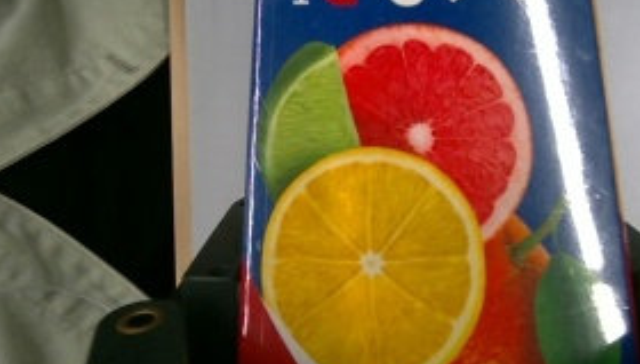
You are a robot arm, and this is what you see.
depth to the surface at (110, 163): 0.34 meters
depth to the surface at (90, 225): 0.32 meters
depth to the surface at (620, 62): 0.27 meters
